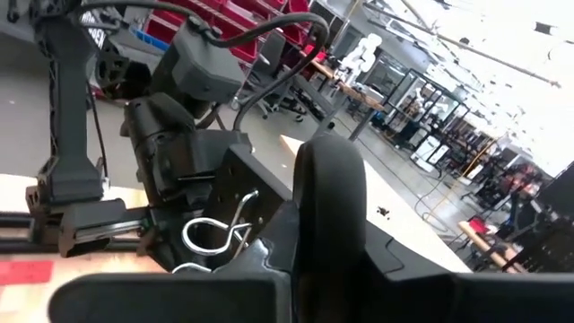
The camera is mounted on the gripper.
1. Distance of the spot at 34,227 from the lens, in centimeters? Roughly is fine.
46 cm
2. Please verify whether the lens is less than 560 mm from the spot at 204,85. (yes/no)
yes
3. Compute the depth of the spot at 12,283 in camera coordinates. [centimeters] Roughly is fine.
42 cm
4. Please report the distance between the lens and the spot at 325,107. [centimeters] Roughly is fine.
336 cm
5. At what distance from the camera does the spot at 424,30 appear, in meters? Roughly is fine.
4.91 m
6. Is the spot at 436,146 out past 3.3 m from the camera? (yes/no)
yes
